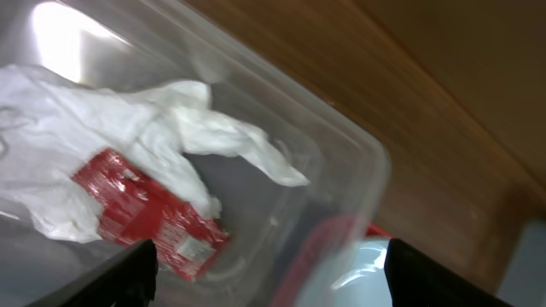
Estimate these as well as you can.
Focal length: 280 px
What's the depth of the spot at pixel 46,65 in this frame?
The camera is 8.0 inches from the spot at pixel 46,65.
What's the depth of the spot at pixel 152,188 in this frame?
The camera is 8.0 inches from the spot at pixel 152,188.
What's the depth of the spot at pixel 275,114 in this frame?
The camera is 10.6 inches from the spot at pixel 275,114.
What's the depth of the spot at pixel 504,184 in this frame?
The camera is 15.7 inches from the spot at pixel 504,184.
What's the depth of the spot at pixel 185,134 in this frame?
The camera is 8.7 inches from the spot at pixel 185,134.
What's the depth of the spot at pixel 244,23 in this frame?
The camera is 10.0 inches from the spot at pixel 244,23.
